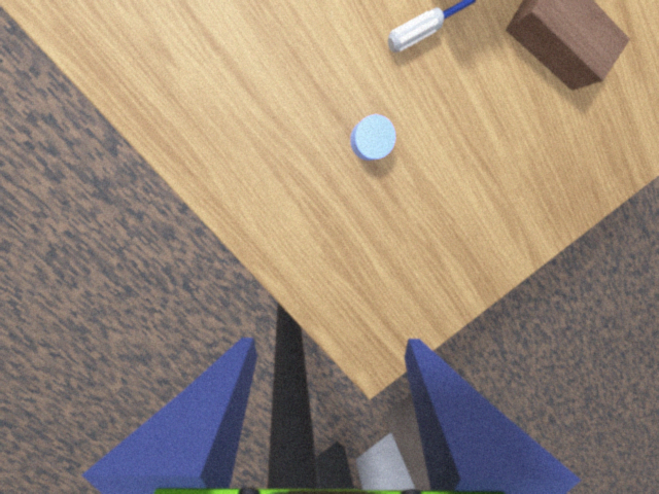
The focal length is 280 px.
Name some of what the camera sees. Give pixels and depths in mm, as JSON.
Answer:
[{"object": "block", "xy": [569, 38], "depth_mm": 277}, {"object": "screwdriver", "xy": [422, 27], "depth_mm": 268}, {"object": "cylinder", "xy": [373, 138], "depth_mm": 280}]

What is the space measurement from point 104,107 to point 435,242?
1.213ft

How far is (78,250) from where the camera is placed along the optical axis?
3.471 feet

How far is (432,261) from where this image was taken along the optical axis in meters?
0.348

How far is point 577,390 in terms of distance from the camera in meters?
1.642

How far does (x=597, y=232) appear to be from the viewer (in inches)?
55.53

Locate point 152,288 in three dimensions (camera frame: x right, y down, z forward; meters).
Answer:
(-0.717, 0.169, 1.132)

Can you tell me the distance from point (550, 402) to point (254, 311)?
178.4 cm

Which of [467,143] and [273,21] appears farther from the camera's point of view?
[467,143]

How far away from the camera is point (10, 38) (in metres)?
0.889

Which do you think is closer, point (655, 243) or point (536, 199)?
point (536, 199)

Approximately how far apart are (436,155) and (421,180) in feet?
0.103

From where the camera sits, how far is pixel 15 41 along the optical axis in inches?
35.15

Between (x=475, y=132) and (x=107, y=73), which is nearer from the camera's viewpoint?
(x=107, y=73)

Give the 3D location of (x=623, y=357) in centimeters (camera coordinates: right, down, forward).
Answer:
(172.9, 65.1, 164.0)

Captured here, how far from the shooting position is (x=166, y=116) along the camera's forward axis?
0.880 ft

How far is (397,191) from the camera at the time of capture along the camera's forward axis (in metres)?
0.321

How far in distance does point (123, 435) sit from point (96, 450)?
0.132 metres
